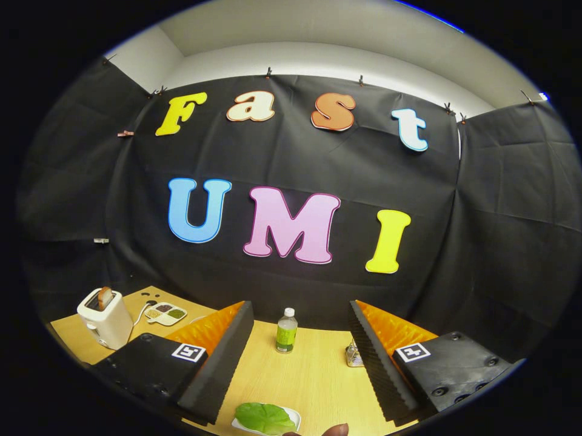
From the lens, the surface at (458, 307) is about 57.1 cm away.
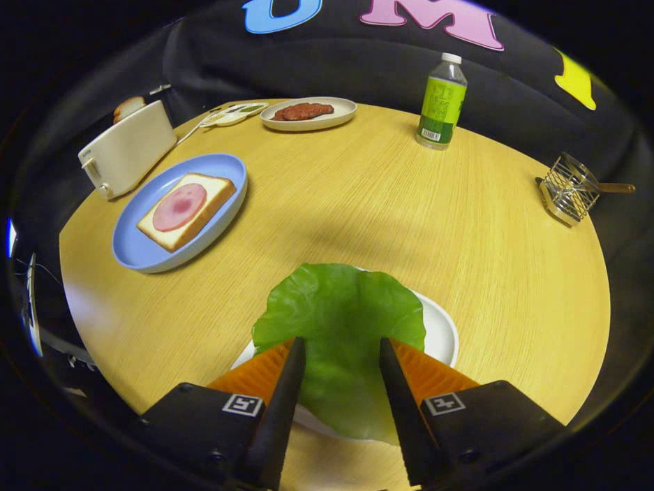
From the lens, the green bottle seen at (442, 102) is about 24.6 cm away.
